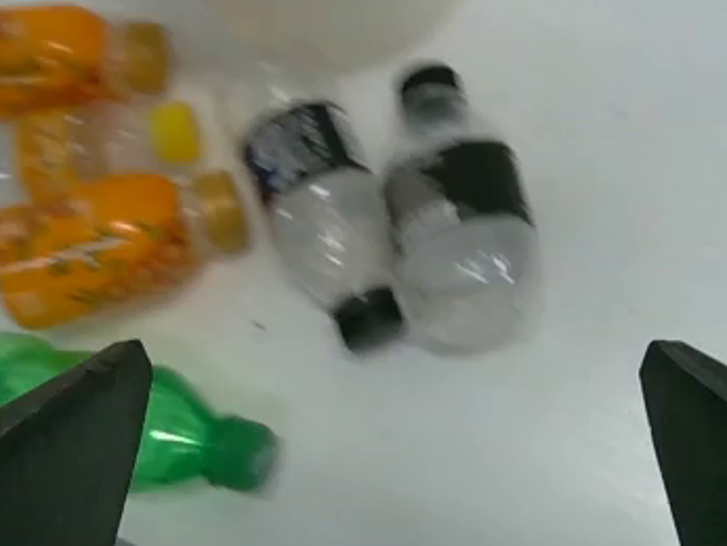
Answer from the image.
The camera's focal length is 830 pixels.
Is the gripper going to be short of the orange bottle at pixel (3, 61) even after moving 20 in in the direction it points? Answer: no
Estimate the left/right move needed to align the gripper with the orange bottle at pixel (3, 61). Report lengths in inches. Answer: left 8.0
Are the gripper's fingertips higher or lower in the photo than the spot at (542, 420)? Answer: higher
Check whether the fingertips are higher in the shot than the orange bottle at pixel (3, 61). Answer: no
